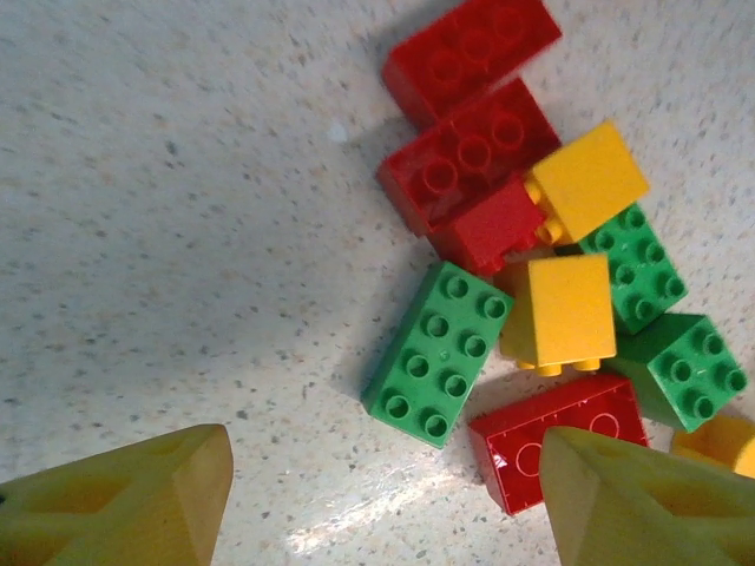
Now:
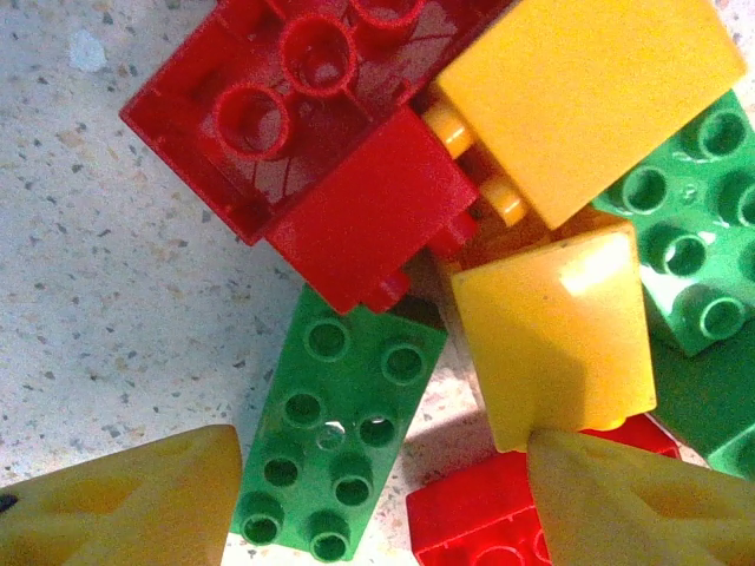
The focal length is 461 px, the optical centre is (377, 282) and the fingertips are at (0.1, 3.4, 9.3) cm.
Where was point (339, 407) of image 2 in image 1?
[455, 331]
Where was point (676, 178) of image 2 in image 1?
[618, 237]
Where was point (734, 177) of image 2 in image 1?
[642, 241]
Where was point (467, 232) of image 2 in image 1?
[533, 242]
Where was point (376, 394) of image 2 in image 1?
[478, 324]
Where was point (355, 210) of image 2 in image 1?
[488, 220]
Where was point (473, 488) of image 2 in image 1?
[516, 408]
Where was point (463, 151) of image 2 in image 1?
[537, 203]
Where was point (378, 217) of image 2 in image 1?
[498, 225]
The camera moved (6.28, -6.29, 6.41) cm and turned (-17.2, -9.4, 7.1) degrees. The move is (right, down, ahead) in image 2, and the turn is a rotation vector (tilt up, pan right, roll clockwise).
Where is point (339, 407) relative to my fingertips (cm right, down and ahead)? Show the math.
Same point in image 1: (455, 331)
Lens distortion: small
Corrected for the turn = (455, 331) rotated by (17.2, 9.4, -7.1) degrees = (535, 175)
Disparity in y = 175 - 407 = -232 px
Pixels from centre = 175 - 282 = -107 px
Depth = (focal length × move down - pixels from centre × move ahead) / disparity = (461 × (-6.29) - (-107) × 6.41) / (-232) = (-2899.69 - (-685.87)) / (-232) = -2213.82 / (-232) = 9.5 cm
Right of the camera = (x - centre x) × depth / focal length = (339 - 377) × 9.5 / 461 = -0.8 cm
Down from the camera = (y - centre y) × depth / focal length = (407 - 282) × 9.5 / 461 = 2.6 cm
Offset = (right, down, depth) - fingertips = (-0.8, 2.6, 9.5) - (0.1, 3.4, 9.3) = (-0.9, -0.8, 0.2) cm
Between the fingers? maybe
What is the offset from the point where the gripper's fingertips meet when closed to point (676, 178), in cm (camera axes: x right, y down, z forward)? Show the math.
Same point in image 1: (618, 237)
Lens distortion: small
Corrected for the turn = (618, 237) rotated by (17.2, 9.4, -7.1) degrees = (736, 31)
Disparity in y = 31 - 178 = -147 px
Pixels from centre = 31 - 282 = -251 px
Depth = (focal length × move down - pixels from centre × move ahead) / disparity = (461 × (-6.29) - (-251) × 6.41) / (-147) = (-2899.69 - (-1608.91)) / (-147) = -1290.78 / (-147) = 8.8 cm
Right of the camera = (x - centre x) × depth / focal length = (676 - 377) × 8.8 / 461 = 5.7 cm
Down from the camera = (y - centre y) × depth / focal length = (178 - 282) × 8.8 / 461 = -2.0 cm
Offset = (right, down, depth) - fingertips = (5.7, -2.0, 8.8) - (0.1, 3.4, 9.3) = (5.6, -5.4, -0.5) cm
Between the fingers? no
